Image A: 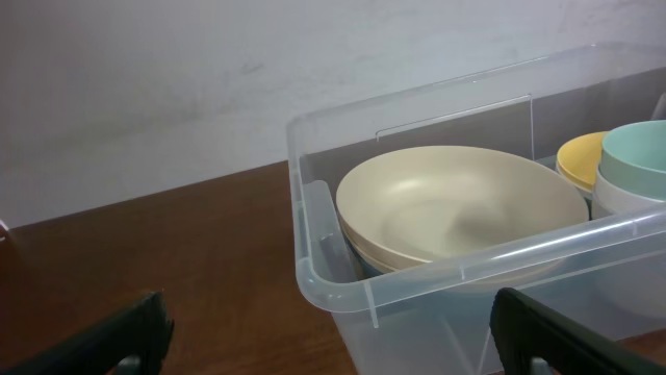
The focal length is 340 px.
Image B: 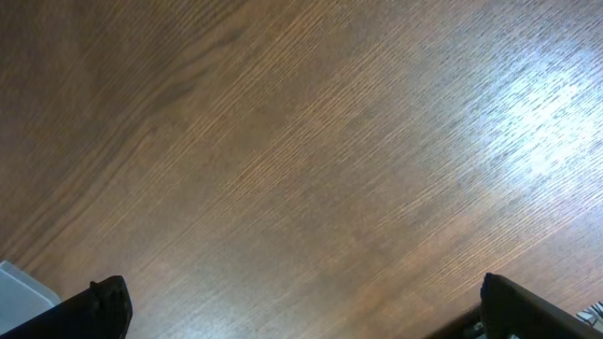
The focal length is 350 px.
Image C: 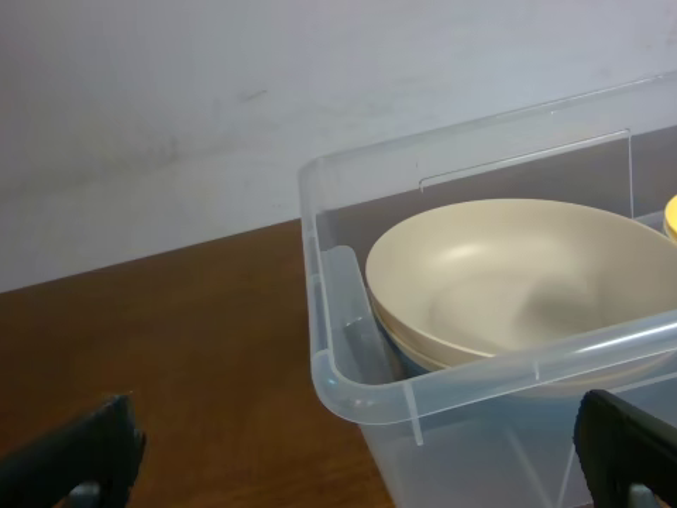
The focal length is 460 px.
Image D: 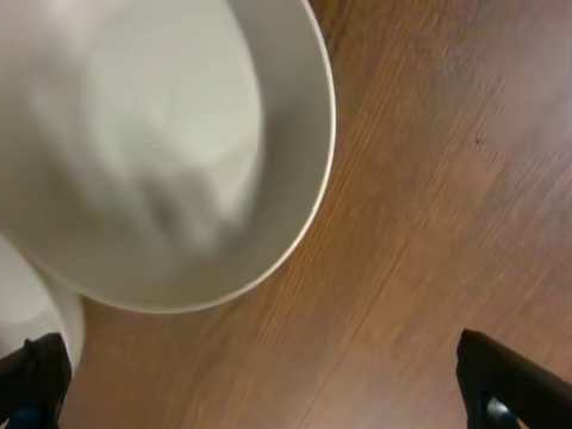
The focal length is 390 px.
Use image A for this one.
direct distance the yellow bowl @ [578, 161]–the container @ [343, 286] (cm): 29.7
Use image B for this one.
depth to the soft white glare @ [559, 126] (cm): 25.6
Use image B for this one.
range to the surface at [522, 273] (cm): 30.6
